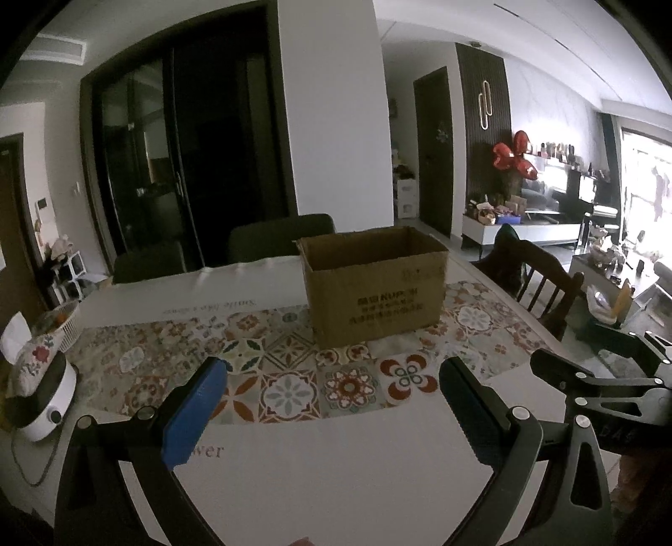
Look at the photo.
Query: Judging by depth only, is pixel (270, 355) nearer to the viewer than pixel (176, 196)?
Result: yep
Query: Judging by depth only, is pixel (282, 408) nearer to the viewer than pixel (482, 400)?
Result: nope
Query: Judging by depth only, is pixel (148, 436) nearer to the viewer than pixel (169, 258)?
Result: yep
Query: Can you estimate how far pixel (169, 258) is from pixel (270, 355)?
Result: approximately 63.4 cm
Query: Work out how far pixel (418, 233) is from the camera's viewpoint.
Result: approximately 47.6 cm
